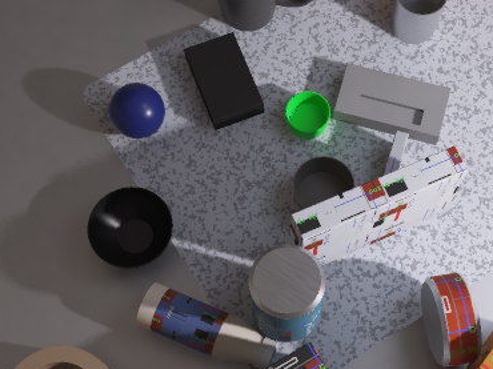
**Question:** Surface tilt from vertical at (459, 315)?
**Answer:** 84°

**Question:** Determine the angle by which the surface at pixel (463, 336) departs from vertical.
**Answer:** 57°

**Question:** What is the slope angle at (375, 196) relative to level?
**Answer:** 0°

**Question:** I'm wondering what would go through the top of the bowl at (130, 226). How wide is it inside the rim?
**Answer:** 8.1 centimetres

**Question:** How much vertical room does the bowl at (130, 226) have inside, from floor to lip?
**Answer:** 3.1 centimetres

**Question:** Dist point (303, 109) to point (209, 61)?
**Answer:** 11.0 centimetres

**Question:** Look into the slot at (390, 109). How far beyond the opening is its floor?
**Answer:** 0.6 centimetres

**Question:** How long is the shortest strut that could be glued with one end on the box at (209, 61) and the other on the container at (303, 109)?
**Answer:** 2.4 centimetres

